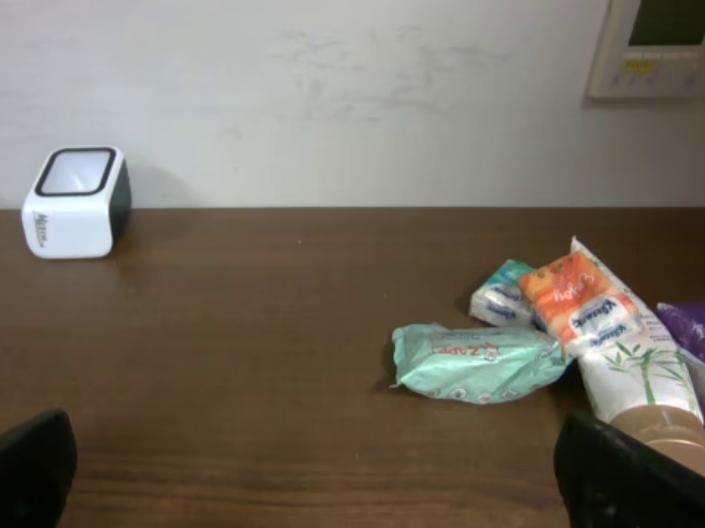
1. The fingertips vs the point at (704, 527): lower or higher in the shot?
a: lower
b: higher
b
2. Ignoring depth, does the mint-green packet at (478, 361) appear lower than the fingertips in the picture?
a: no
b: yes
a
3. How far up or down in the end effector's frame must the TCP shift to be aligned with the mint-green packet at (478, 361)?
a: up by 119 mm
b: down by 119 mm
b
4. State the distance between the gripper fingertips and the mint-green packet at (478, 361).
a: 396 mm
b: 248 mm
b
